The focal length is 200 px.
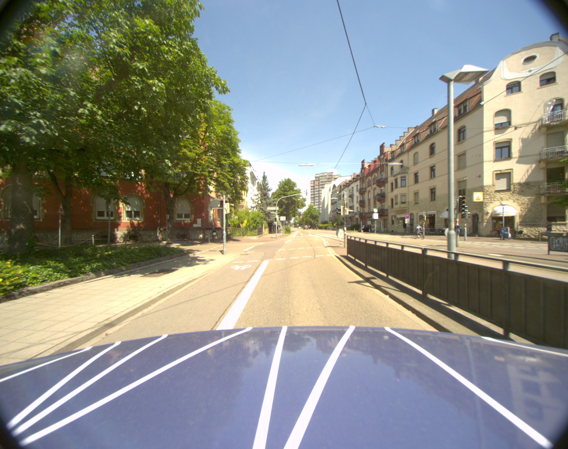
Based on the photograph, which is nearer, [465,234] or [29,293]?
[29,293]

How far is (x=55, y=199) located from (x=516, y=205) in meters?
43.5

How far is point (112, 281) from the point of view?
6104mm

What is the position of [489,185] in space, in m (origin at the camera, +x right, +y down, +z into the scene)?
(23.01, -4.59, 22.43)

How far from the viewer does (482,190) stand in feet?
75.0

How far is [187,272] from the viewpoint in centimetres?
776

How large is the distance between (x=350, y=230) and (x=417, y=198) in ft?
86.8

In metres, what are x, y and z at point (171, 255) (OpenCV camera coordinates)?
(-5.58, 1.38, 9.78)

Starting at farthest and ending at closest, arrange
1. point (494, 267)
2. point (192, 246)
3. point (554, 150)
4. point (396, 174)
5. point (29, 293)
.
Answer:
1. point (396, 174)
2. point (554, 150)
3. point (192, 246)
4. point (494, 267)
5. point (29, 293)

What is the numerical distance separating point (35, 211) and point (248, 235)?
1762cm

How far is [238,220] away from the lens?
2972 cm

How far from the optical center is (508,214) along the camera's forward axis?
20.9 meters

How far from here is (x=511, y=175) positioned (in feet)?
70.8

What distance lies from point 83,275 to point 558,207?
1318 inches

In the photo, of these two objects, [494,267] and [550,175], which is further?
[550,175]

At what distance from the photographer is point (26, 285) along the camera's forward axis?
14.4ft

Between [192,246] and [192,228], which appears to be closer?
[192,246]

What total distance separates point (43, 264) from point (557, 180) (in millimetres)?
42664

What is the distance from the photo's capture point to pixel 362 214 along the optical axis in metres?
58.7

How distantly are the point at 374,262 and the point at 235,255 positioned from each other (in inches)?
343

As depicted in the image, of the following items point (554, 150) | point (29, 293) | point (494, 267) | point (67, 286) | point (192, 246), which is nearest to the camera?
point (29, 293)

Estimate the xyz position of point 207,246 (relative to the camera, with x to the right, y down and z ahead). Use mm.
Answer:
(-6496, 1697, 16776)

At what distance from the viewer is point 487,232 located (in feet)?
73.8
